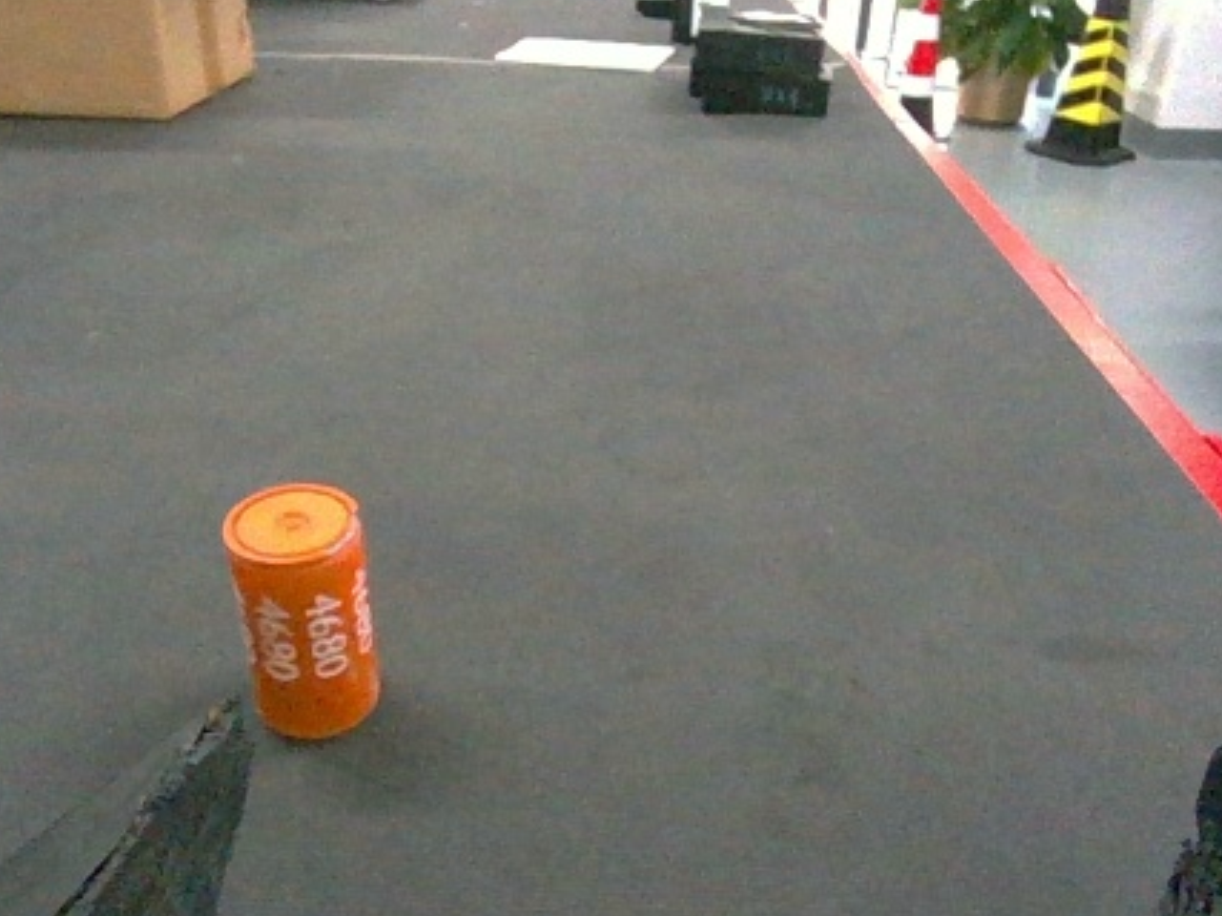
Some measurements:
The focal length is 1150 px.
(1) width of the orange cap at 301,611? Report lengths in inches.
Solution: 1.6 in
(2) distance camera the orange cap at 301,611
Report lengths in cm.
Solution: 37.8 cm
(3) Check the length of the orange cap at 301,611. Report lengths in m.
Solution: 0.091 m
